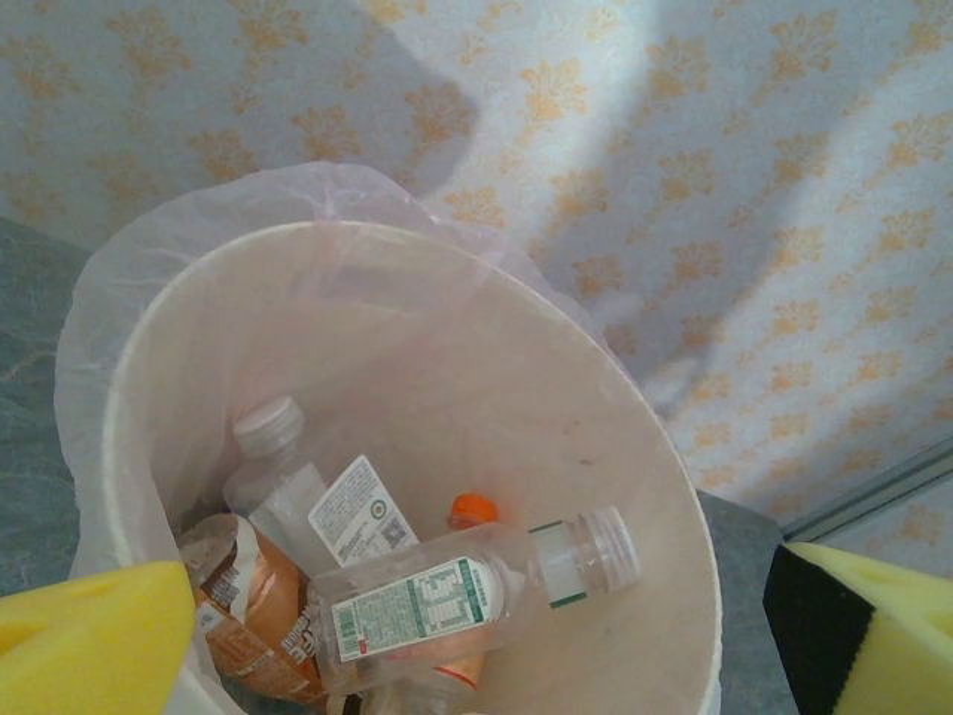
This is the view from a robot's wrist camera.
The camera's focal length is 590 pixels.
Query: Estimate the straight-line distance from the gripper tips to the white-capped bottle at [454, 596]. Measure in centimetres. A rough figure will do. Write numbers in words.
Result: Twenty centimetres
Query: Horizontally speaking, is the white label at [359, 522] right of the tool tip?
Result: No
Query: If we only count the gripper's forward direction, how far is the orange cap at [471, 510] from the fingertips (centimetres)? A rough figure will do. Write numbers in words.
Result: Twenty-three centimetres
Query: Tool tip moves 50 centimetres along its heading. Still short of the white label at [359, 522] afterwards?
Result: No
